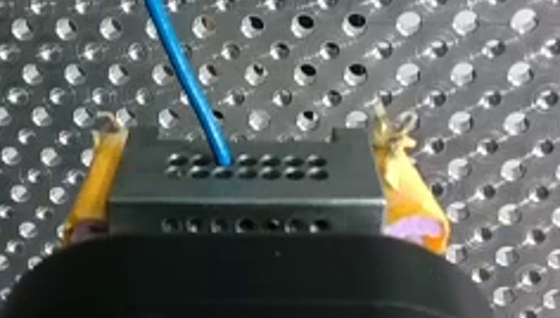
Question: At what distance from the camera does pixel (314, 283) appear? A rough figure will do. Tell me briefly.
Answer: Pixel (314, 283) is at a depth of 3 in.

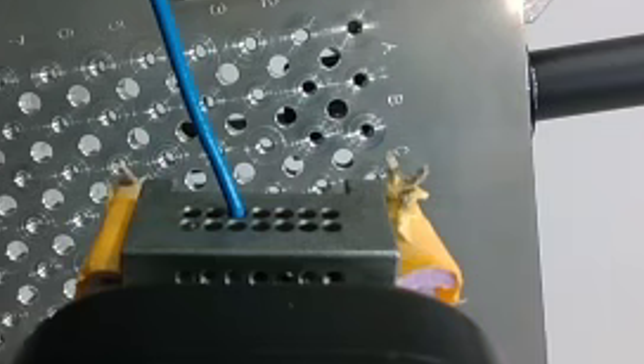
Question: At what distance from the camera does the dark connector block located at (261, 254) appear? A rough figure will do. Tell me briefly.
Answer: The dark connector block located at (261, 254) is at a depth of 4 in.

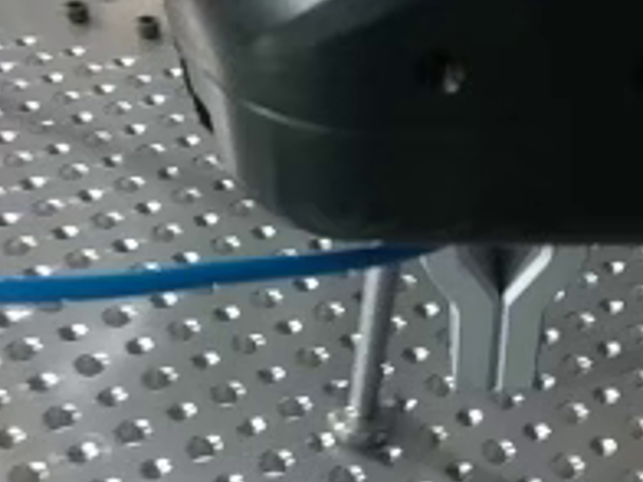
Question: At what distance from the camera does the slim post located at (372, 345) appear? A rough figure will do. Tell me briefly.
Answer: The slim post located at (372, 345) is at a depth of 10 in.

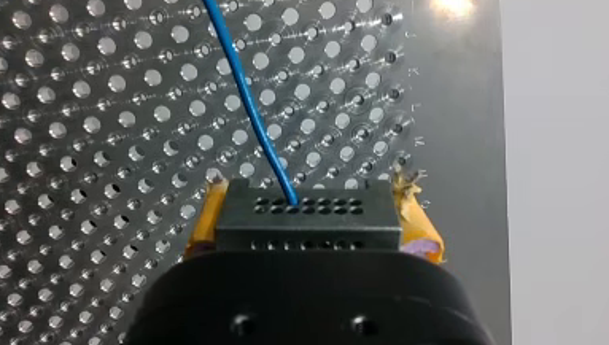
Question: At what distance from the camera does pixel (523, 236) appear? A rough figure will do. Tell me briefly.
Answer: Pixel (523, 236) is at a depth of 14 in.

